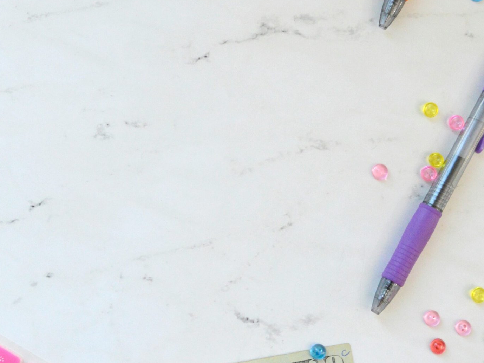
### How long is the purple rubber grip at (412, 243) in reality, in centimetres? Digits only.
3.8

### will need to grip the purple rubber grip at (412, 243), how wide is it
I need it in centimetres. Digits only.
1.1

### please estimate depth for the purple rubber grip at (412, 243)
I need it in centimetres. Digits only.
41.6

